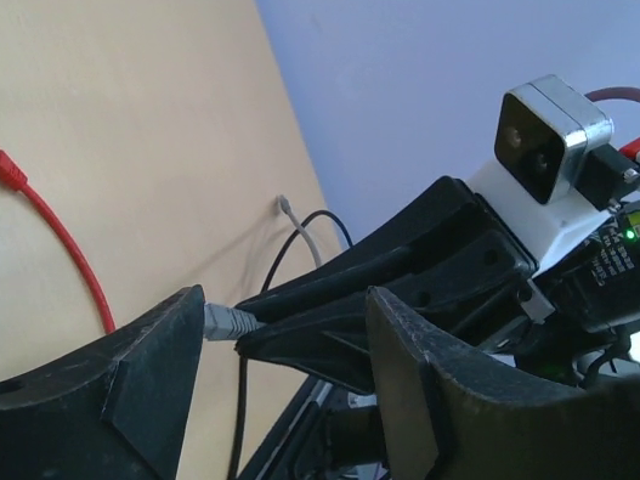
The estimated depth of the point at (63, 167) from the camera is 0.318 m.
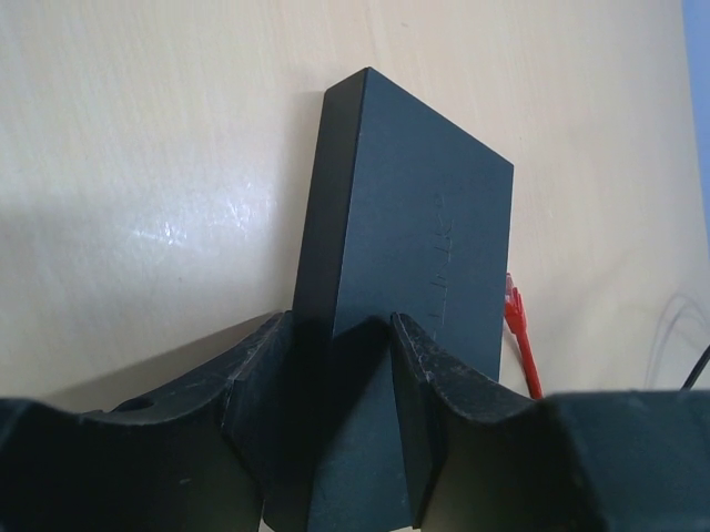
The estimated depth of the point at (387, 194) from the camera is 0.151 m.
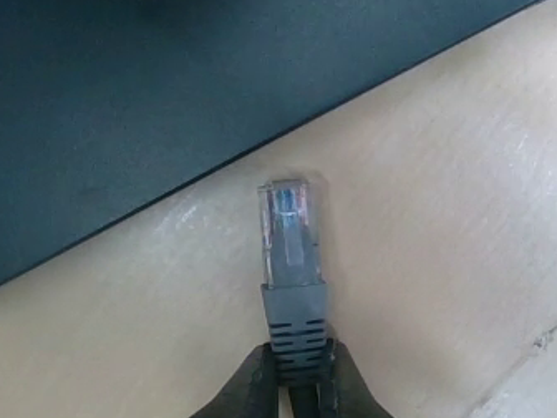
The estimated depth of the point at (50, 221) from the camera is 0.120 m.
